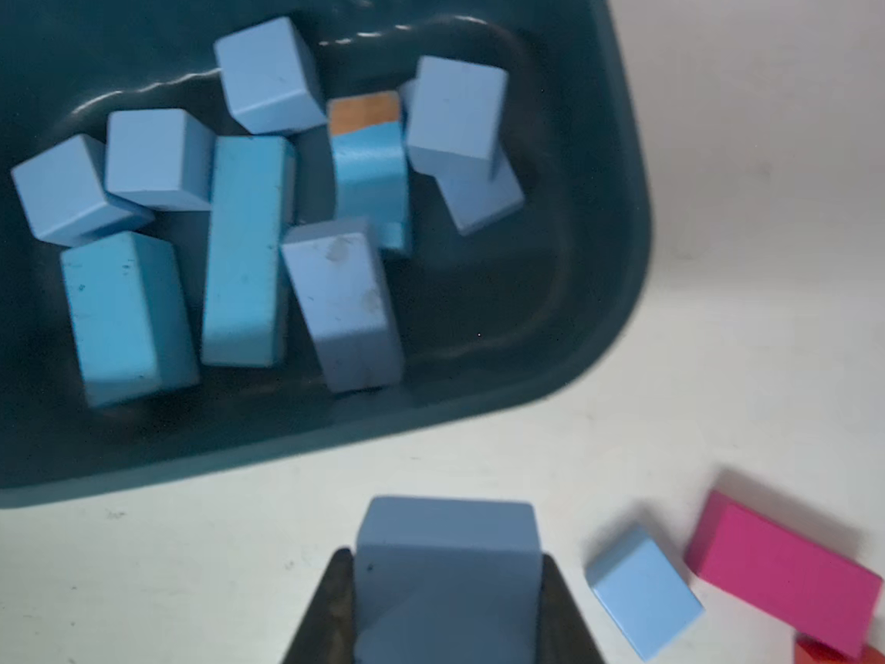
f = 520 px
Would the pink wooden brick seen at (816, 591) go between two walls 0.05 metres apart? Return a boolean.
True

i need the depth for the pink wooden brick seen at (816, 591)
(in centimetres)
18.6

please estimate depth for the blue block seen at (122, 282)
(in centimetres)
19.4

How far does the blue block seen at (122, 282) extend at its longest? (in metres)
0.057

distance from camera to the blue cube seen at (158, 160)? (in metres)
0.196

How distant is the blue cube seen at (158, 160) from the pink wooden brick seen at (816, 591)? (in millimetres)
282

